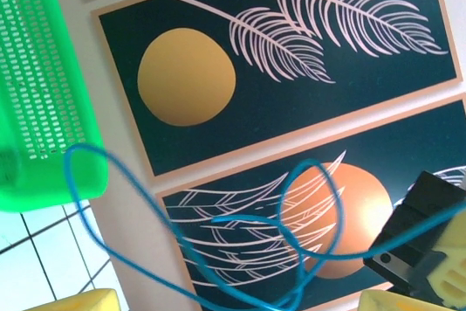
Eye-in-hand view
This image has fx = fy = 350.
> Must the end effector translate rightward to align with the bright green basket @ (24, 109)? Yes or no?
No
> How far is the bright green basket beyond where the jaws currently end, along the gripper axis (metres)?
Approx. 0.346 metres.
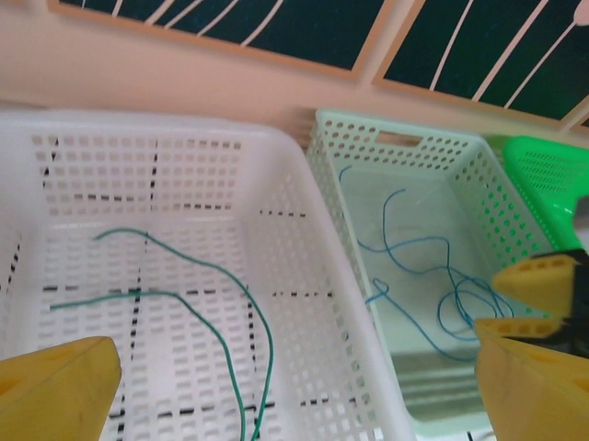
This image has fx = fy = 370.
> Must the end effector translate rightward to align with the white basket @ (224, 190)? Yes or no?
No
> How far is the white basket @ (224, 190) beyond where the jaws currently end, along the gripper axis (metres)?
Approx. 0.263 metres.
